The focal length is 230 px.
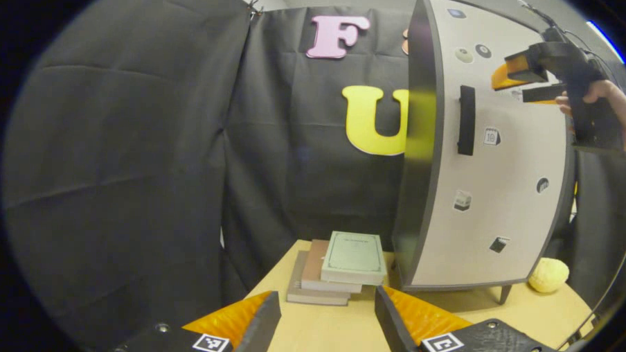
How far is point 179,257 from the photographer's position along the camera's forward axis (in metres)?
0.72

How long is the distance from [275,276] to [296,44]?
1.16m

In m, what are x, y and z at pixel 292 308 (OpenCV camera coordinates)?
(-0.064, 0.422, 0.517)

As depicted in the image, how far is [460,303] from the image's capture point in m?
0.47

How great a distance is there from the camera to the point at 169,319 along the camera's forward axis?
608 mm

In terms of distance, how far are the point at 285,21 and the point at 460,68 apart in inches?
40.13

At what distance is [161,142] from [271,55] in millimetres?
694

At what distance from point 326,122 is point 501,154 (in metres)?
0.70

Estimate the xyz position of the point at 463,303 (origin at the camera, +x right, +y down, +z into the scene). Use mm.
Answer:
(472, 456, 465)

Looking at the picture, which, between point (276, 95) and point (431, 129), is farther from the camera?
point (276, 95)

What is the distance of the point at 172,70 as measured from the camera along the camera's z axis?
62.5 centimetres

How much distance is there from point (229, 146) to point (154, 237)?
550mm

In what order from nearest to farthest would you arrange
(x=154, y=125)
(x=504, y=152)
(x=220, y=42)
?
(x=504, y=152) → (x=154, y=125) → (x=220, y=42)

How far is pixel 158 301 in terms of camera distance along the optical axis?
593 millimetres

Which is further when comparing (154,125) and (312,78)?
(312,78)

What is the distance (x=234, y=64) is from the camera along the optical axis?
89.6cm

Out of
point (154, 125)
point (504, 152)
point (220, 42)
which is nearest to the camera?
point (504, 152)

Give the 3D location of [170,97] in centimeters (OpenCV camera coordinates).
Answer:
(-53.4, -33.5, 65.1)

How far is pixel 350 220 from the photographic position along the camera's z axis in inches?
36.76

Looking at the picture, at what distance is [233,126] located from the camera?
94.1 cm

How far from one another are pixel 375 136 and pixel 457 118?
522 millimetres

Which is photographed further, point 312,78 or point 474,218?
point 312,78

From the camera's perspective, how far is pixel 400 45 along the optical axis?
0.86 meters
